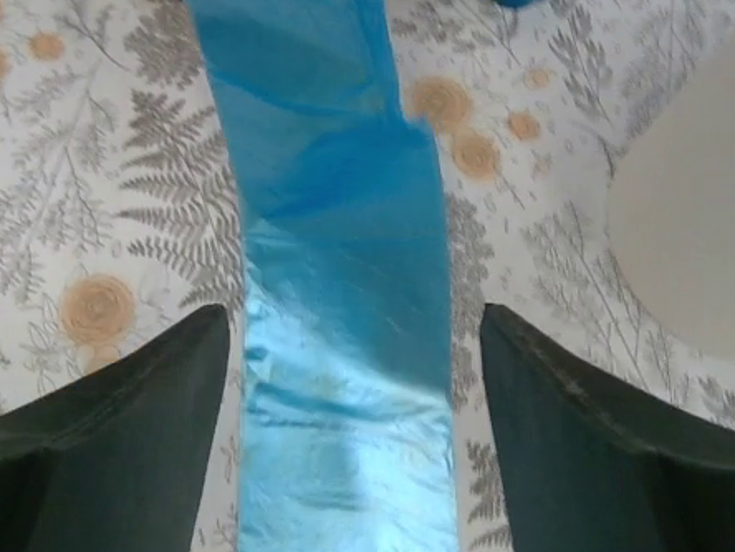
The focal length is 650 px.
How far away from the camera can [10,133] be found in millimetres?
378

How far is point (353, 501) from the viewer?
13.53 inches

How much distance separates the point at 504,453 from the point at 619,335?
10.66 inches

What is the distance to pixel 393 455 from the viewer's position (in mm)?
351

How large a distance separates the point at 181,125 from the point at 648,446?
0.363 m

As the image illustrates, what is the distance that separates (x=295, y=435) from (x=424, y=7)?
284 mm

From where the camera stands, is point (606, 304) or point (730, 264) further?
point (606, 304)

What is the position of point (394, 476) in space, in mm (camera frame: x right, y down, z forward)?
(14, 105, 349)

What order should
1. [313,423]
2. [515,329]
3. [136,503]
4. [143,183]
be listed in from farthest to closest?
[143,183], [313,423], [515,329], [136,503]

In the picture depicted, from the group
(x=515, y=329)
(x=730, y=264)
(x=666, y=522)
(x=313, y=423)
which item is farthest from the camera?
(x=313, y=423)

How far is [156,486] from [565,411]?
63 mm

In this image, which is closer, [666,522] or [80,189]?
[666,522]

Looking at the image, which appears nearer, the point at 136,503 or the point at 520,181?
the point at 136,503

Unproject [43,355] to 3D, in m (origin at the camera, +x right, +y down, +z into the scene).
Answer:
(-0.174, 0.043, 0.348)

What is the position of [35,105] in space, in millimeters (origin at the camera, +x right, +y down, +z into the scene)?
(-201, -103, 384)

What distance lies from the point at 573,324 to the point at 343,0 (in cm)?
24.9

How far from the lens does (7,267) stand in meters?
0.358

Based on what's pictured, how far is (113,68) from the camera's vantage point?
1.292 ft

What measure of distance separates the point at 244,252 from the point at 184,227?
3.8cm

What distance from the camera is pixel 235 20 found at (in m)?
0.210

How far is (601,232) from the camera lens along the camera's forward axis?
0.394 metres

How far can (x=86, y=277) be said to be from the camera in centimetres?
36.1

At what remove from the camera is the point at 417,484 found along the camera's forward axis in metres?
0.348
